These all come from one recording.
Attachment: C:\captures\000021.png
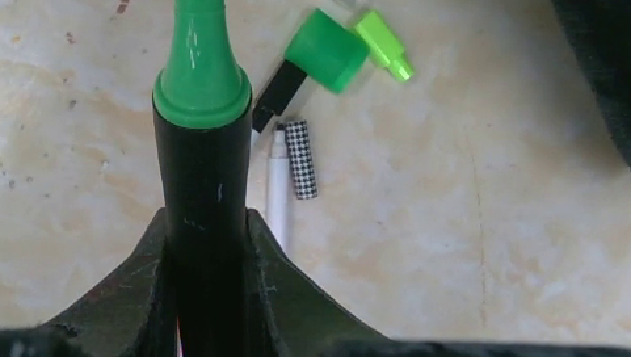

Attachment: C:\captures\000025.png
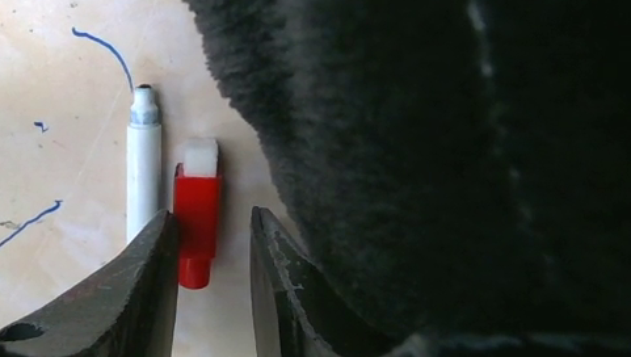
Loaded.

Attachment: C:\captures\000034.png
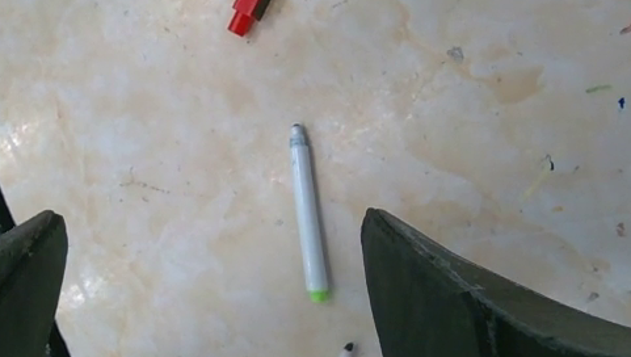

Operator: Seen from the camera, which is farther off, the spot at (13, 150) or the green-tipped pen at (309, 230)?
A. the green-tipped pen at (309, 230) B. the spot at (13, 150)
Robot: B
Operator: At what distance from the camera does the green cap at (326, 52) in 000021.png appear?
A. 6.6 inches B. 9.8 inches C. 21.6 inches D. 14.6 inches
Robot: B
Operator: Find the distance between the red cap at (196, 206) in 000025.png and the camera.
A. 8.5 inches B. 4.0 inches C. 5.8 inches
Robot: C
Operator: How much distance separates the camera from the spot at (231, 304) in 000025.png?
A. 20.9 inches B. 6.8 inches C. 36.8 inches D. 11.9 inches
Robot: B
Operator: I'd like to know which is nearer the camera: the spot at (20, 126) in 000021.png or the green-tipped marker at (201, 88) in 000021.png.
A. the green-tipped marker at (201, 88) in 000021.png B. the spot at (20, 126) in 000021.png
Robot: A
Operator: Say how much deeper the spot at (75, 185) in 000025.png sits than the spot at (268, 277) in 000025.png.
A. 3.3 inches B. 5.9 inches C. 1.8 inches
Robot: C
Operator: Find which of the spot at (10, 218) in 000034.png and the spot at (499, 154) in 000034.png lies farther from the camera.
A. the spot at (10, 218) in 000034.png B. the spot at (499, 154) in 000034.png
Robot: A
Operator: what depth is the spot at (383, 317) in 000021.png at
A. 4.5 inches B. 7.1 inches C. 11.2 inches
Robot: C
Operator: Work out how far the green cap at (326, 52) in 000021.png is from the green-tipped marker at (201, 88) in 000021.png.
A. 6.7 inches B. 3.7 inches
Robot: A
